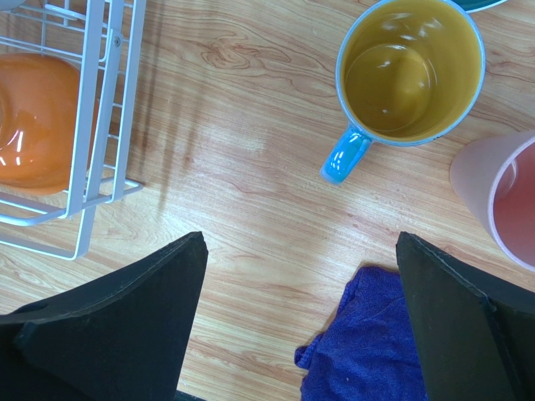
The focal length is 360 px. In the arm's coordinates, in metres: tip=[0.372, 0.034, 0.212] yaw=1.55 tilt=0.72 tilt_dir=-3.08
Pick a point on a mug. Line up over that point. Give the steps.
Mug: at (411, 53)
Spot straight below the gripper: (317, 184)
Gap right in the picture ≈ 0.080 m
Gap up in the picture ≈ 0.113 m
Picture right, in the arm's axes = (cos(yaw), sin(yaw)) = (cos(1.55), sin(1.55)) = (0.021, 1.000)
Picture up, in the arm's axes = (-sin(yaw), cos(yaw)) = (-1.000, 0.021)
Move = gap right × picture right + gap up × picture up = 0.080 × (0.021, 1.000) + 0.113 × (-1.000, 0.021) = (-0.111, 0.082) m
Goal = tip + move = (0.372, 0.034) + (-0.111, 0.082) = (0.261, 0.116) m
Length of the move = √((-0.111)² + 0.082²) = 0.138 m
Lined up before the move (within 0.02 m)? 0.138 ≥ 0.02, so no
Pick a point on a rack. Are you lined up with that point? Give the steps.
Rack: at (97, 25)
Spot straight below the gripper: (317, 184)
Gap right in the picture ≈ -0.141 m
Gap up in the picture ≈ 0.117 m
Picture right, in the arm's axes = (cos(yaw), sin(yaw)) = (cos(1.55), sin(1.55)) = (0.021, 1.000)
Picture up, in the arm's axes = (-sin(yaw), cos(yaw)) = (-1.000, 0.021)
Move = gap right × picture right + gap up × picture up = -0.141 × (0.021, 1.000) + 0.117 × (-1.000, 0.021) = (-0.120, -0.139) m
Goal = tip + move = (0.372, 0.034) + (-0.120, -0.139) = (0.252, -0.105) m
Length of the move = √((-0.120)² + (-0.139)²) = 0.184 m
Lined up (within 0.02 m)? 0.184 ≥ 0.02, so no
